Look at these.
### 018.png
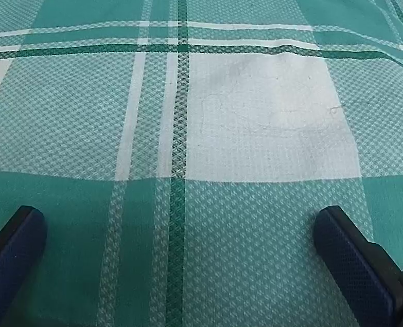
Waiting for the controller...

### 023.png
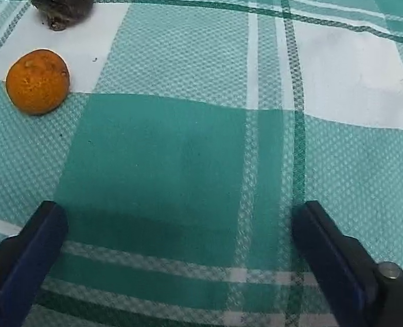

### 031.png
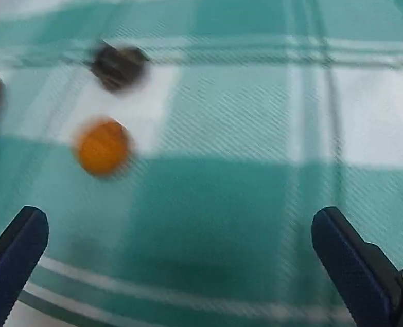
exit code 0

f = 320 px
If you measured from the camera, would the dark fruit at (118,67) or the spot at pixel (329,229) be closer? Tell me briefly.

Going with the spot at pixel (329,229).

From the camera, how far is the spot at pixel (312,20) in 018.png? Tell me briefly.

181 mm or so.

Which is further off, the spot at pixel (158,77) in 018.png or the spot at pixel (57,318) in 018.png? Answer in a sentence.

The spot at pixel (158,77) in 018.png is farther.

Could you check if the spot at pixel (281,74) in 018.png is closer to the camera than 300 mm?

Yes.

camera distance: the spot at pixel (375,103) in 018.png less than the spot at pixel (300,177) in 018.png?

No.

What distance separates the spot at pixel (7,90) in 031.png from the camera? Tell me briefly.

229 mm, roughly.

